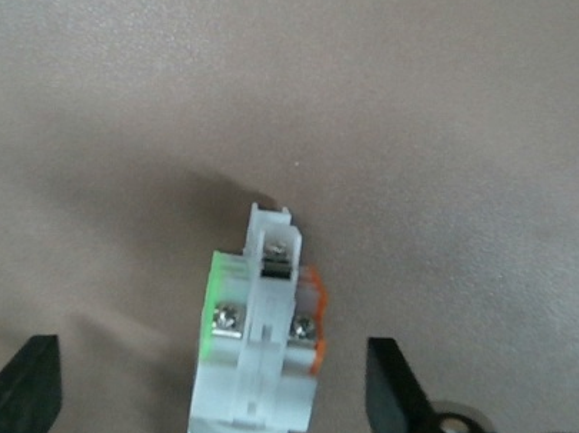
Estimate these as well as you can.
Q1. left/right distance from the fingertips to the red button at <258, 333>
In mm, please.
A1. right 13 mm

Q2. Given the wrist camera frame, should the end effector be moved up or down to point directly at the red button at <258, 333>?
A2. up

